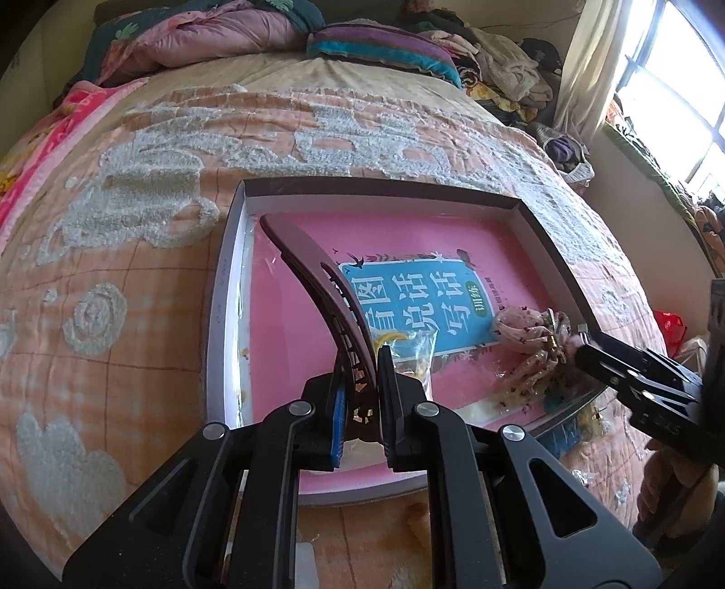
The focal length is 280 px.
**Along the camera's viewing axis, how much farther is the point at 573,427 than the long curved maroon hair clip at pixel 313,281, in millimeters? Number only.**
67

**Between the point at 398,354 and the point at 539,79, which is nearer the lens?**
point at 398,354

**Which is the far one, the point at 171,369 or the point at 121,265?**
point at 121,265

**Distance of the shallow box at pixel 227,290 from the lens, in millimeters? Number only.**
159

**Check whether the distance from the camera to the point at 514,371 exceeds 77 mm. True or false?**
True

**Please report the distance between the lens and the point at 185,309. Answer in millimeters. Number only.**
168

